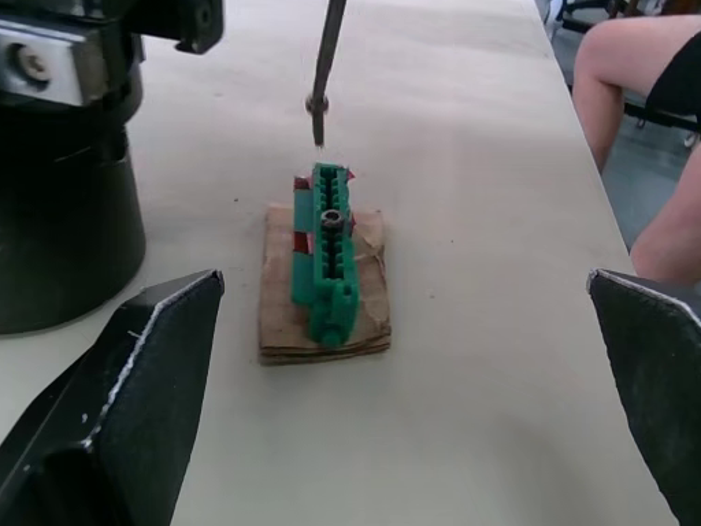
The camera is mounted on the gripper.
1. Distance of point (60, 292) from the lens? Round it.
11 cm
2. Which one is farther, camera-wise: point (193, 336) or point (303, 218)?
Point (303, 218)
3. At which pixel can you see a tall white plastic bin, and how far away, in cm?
Not visible
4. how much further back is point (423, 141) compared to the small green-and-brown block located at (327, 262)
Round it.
7 cm
